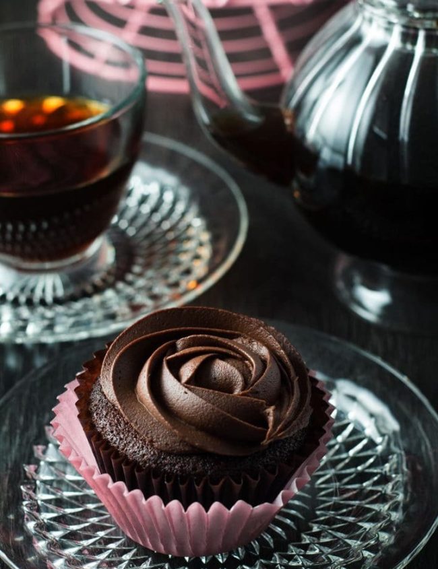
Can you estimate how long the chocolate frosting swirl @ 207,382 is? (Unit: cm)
5.4
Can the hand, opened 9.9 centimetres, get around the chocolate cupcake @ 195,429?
Yes.
